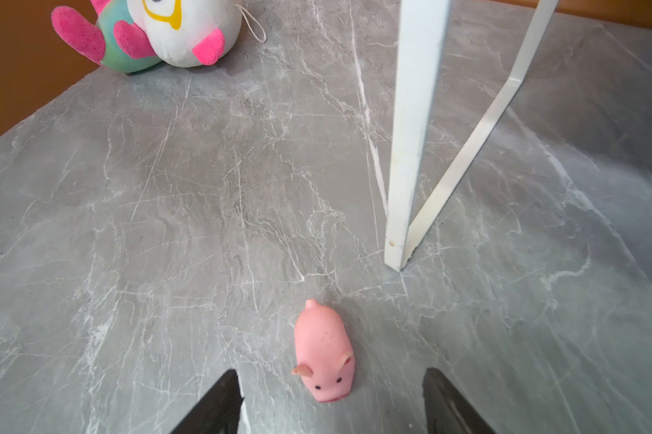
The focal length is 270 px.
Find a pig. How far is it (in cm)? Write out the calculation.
Position in the image: (322, 341)
Endpoints: (295, 349), (353, 352)
Span in pixels = √((353 − 295)² + (352 − 349)²) = 58 px
Physical span ≈ 3.2 cm
Depth = focal length × physical span ÷ span in pixels = 270 × 3.2 ÷ 58 = 14.9 cm
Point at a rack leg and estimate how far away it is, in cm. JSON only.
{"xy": [407, 162], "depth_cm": 9.9}
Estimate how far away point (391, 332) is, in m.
0.17
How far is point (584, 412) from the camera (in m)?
0.13
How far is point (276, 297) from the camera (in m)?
0.19
